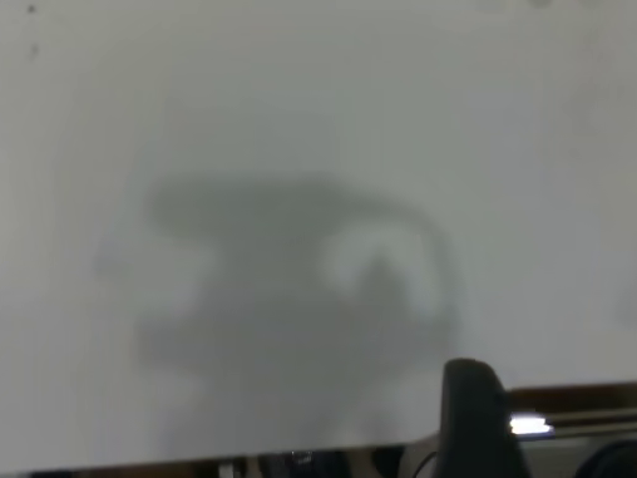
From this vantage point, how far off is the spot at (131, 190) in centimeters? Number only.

39.7

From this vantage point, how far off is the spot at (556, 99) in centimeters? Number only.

39.7

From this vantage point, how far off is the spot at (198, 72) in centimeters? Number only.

39.6

